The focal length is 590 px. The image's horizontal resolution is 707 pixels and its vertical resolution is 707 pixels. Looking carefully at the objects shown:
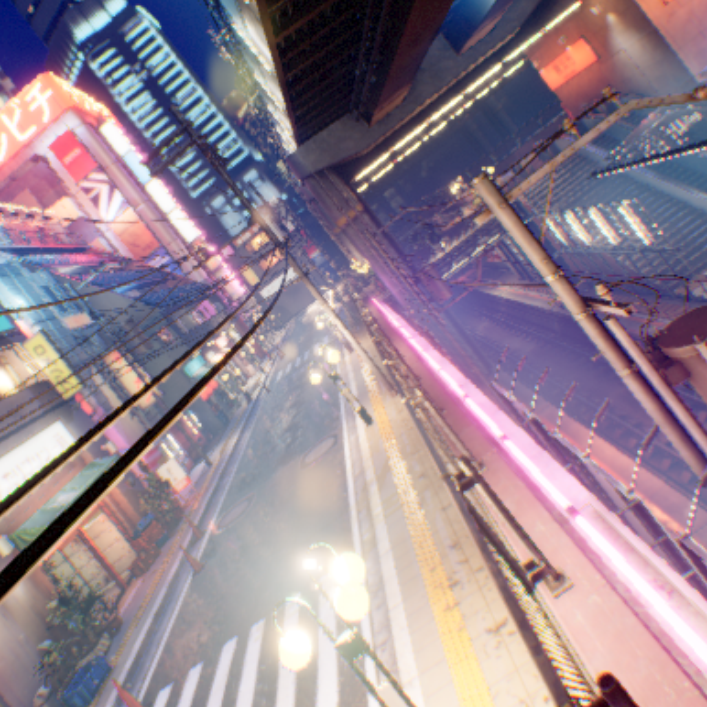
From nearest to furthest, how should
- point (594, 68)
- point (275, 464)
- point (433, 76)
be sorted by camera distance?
point (275, 464)
point (433, 76)
point (594, 68)

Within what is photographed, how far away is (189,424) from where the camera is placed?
1221 inches

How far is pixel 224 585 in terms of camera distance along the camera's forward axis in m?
13.5

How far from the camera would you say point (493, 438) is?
34.7 ft

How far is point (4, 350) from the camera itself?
18452 mm

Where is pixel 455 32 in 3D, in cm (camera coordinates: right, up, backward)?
(461, 1507, -2667)

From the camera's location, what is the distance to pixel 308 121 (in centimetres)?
2612

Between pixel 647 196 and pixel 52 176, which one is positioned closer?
pixel 647 196

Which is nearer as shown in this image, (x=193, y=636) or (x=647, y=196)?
(x=193, y=636)

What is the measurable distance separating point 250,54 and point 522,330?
2540 centimetres

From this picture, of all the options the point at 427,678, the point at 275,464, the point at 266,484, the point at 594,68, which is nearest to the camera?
the point at 427,678

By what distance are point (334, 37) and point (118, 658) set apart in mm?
17796

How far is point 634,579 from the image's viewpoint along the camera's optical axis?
517 cm

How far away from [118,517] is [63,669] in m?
5.93

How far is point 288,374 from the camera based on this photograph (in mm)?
35118

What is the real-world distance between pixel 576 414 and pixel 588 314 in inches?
791

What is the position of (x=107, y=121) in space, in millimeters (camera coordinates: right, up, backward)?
(-25270, 23779, -54950)

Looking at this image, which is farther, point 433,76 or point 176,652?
point 433,76

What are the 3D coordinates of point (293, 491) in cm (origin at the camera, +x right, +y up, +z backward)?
(-170, -357, -1594)

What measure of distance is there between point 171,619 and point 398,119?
24196 millimetres

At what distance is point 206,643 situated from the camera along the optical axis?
11631mm

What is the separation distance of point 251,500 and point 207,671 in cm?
719

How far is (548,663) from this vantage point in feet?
9.62
